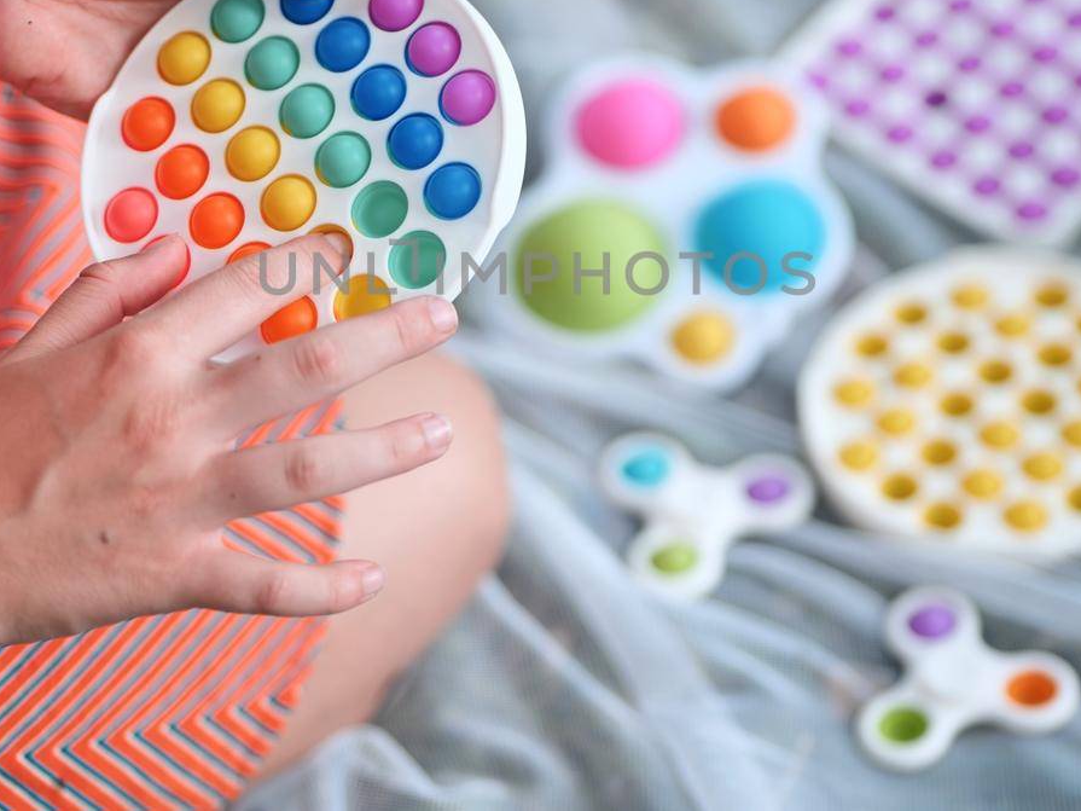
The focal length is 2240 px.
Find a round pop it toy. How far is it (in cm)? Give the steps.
Position in the image: (315, 134)
Edges: (83, 154), (523, 122)
Apparent span = sqrt((523 - 83)**2 + (154 - 122)**2) = 441 px
True span ~ 11.3 cm
Distance = focal length * true span / apparent span = 2240 * 11.3 / 441 = 57.4 cm
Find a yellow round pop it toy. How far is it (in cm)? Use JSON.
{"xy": [1001, 405], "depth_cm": 73.8}
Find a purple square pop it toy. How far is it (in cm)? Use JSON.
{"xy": [1009, 61], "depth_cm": 83.6}
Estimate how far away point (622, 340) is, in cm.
77.8
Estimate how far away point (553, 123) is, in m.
0.811
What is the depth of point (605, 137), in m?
0.800
